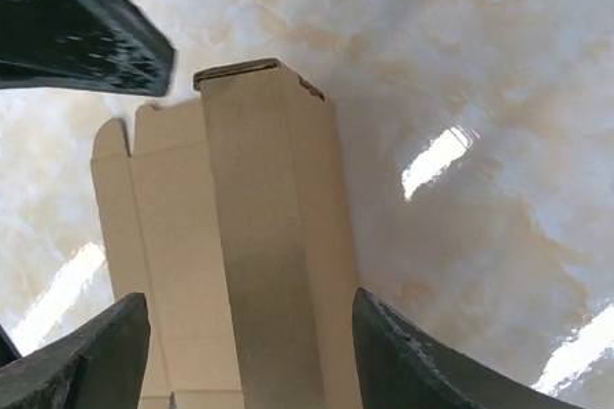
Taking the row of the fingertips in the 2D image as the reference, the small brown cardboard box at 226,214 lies above it.
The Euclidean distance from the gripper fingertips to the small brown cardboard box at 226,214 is 3 cm.
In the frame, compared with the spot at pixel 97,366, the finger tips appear higher.
